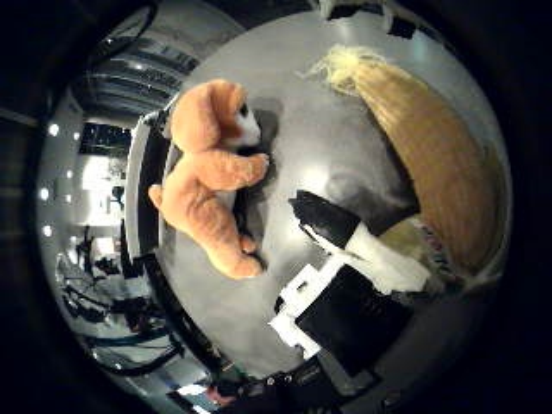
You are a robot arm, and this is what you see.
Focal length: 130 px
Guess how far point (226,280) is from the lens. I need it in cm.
About 16.9 centimetres

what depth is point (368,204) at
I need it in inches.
About 3.5 inches

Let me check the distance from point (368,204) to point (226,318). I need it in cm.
About 27.1 centimetres

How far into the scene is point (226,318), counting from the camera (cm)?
About 17.3 centimetres

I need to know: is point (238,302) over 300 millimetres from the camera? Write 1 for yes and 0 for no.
0

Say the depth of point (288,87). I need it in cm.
About 12.6 centimetres

